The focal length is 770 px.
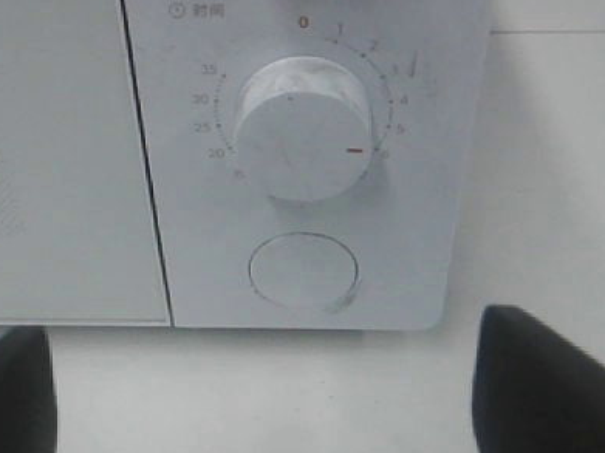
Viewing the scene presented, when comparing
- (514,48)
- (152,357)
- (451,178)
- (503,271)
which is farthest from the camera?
(514,48)

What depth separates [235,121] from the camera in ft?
0.66

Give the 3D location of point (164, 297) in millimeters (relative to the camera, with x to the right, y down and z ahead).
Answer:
(-47, 24, 264)

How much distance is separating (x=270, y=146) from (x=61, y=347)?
129mm

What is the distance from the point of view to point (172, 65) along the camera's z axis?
8.05 inches

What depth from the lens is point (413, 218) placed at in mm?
239

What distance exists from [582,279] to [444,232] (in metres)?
0.11

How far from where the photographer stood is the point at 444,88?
0.683ft

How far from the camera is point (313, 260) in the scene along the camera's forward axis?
0.821ft

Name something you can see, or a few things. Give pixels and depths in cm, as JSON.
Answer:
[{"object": "white timer dial", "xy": [297, 129], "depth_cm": 19.7}, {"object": "round white flush button", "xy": [300, 269], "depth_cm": 25.3}]

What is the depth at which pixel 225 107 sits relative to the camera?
8.38 inches

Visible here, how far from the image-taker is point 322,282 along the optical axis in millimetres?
257

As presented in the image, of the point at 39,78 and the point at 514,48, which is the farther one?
the point at 514,48

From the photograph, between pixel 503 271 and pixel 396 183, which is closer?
pixel 396 183

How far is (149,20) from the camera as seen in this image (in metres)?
0.20

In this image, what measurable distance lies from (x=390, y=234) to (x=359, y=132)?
0.05m

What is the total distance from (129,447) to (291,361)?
6.4 cm

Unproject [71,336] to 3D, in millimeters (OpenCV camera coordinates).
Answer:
(-85, 40, 283)
